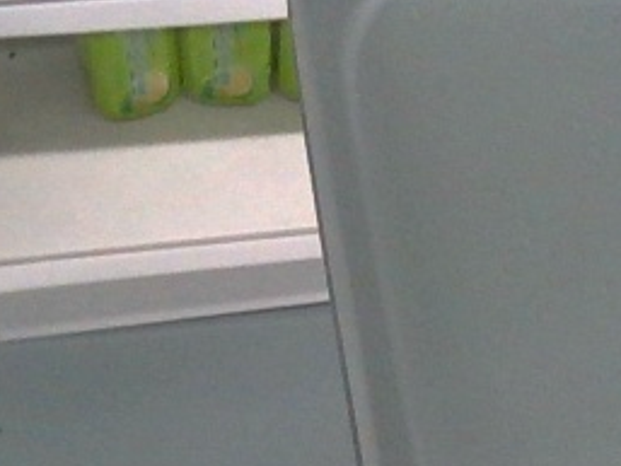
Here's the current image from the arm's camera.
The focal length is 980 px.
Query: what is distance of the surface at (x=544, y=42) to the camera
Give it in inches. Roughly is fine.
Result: 6 inches
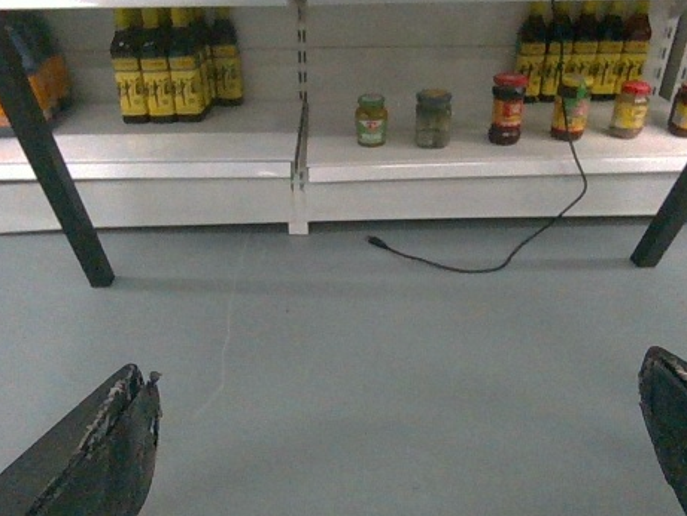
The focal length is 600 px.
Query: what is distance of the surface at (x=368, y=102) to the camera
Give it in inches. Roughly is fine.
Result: 48 inches
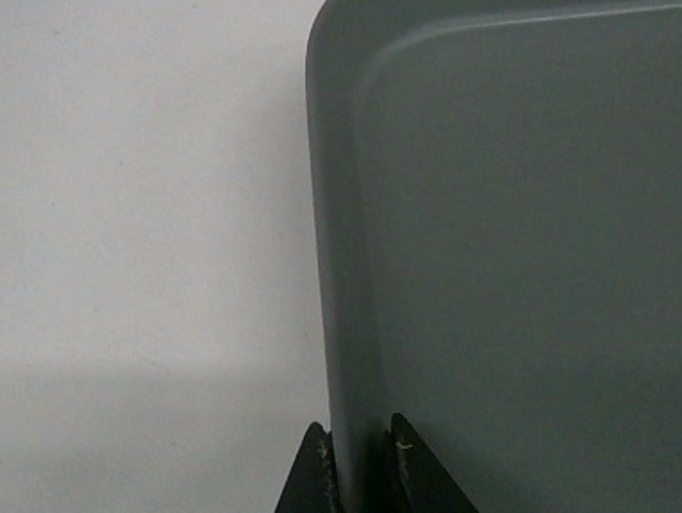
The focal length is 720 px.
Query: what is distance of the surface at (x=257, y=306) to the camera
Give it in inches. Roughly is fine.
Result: 5 inches
